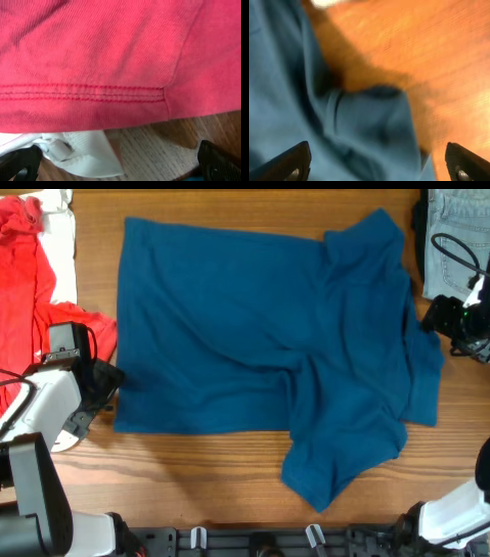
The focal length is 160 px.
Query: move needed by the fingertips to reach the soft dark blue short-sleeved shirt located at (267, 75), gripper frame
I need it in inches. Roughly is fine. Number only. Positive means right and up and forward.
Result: -5, 0, 4
